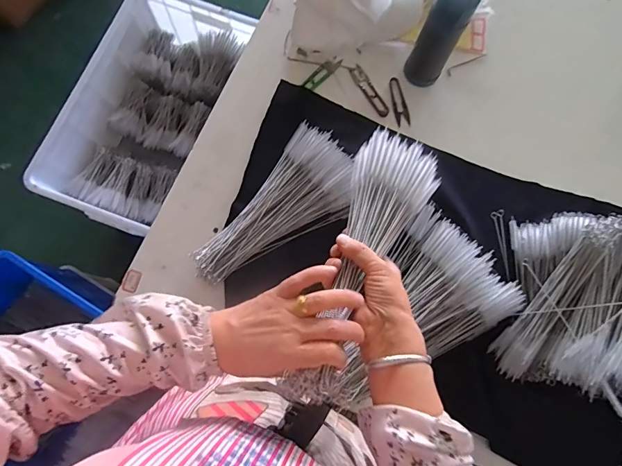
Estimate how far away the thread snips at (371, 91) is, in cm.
75.5
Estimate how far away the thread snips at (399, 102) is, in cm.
75.0
